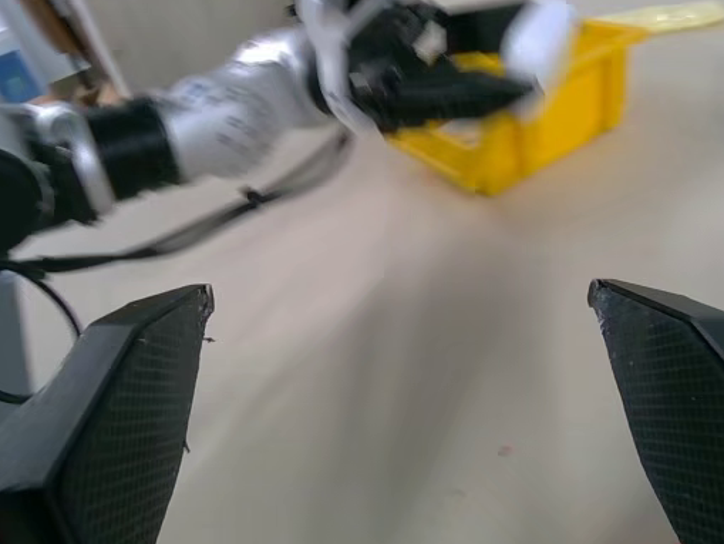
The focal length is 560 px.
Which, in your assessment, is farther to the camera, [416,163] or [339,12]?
[416,163]

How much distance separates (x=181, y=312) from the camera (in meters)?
0.090

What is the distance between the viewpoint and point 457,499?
0.882ft

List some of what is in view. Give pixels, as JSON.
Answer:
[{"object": "bin", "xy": [569, 111]}]

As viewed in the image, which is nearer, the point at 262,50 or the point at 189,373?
the point at 189,373

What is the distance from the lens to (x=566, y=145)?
0.445 m

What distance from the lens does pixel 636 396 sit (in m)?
0.087

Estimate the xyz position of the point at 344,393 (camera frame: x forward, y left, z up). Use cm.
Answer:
(33.8, 1.0, -7.2)

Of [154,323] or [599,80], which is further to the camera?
[599,80]

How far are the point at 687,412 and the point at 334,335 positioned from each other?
0.311 meters

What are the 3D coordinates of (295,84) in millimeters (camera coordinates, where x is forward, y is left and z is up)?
(329, 39, 110)

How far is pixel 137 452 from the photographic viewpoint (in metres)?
0.071

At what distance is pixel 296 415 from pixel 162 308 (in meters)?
0.264

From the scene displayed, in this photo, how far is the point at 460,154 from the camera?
1.362ft

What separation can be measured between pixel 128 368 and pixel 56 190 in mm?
262

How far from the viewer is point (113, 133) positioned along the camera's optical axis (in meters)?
0.303

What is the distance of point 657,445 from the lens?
0.264ft
